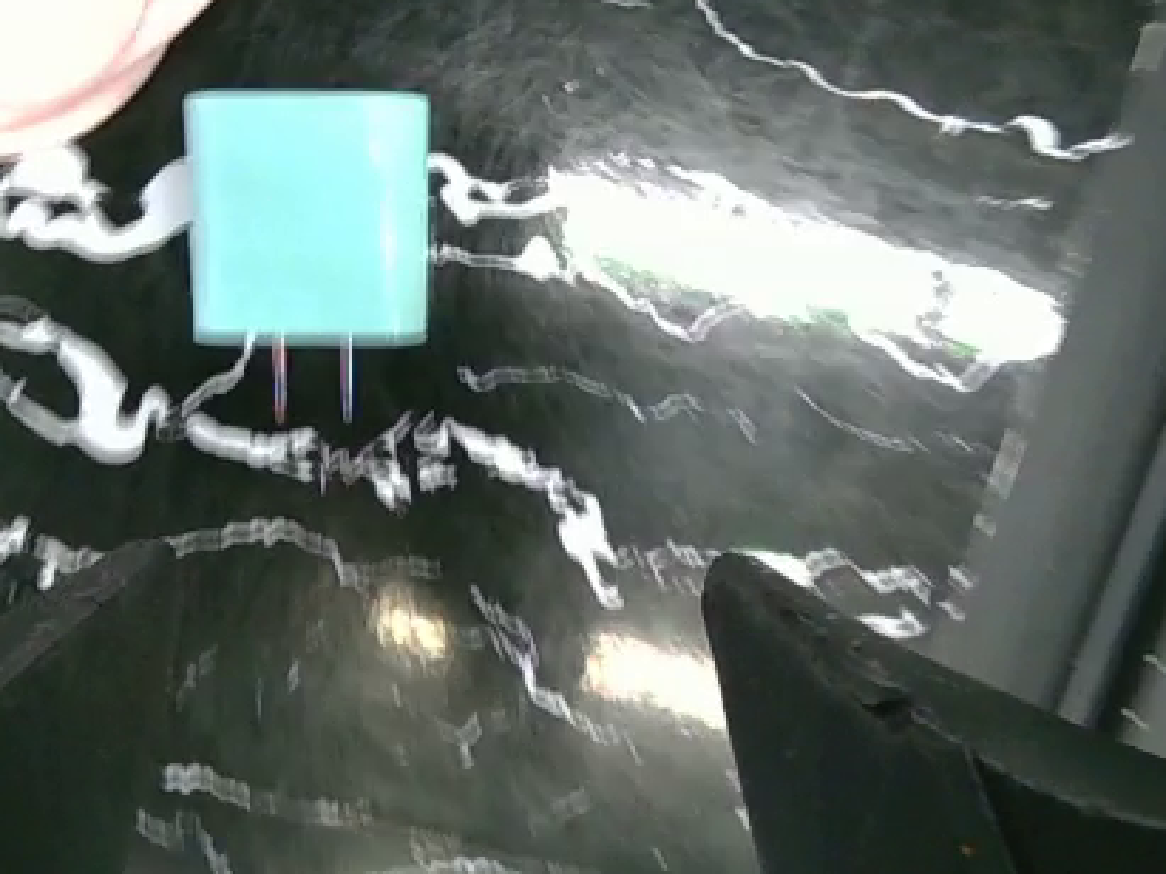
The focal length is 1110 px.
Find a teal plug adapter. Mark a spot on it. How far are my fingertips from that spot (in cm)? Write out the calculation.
Where the fingertips would meet: pixel (443, 582), depth ≈ 14.9 cm
Teal plug adapter: pixel (307, 214), depth ≈ 18.9 cm
Ahead = object depth - fingertip depth = 18.9 - 14.9 = 4.0 cm
Right of the fingertips ≈ -2.4 cm
Down from the fingertips ≈ -5.8 cm
Straight-line distance = √(ahead² + right² + down²) = √(4.0² + (-2.4)² + (-5.8)²) = 7.4 cm
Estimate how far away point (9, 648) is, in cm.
10.4
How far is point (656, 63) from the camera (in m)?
0.209
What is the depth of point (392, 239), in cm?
19.1
